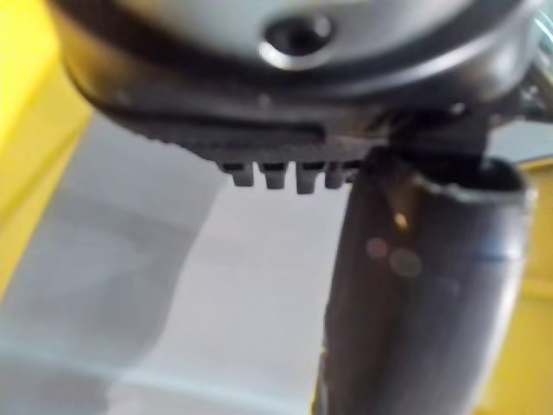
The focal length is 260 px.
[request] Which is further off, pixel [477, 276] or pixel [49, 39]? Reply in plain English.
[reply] My answer is pixel [49, 39].
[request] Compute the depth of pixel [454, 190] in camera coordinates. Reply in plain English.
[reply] Depth: 4.5 cm.
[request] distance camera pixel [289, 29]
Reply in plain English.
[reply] Estimated at 4.4 cm.
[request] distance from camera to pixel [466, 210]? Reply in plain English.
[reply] Its depth is about 4.5 cm.
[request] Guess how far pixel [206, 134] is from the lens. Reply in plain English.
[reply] About 5.7 cm.
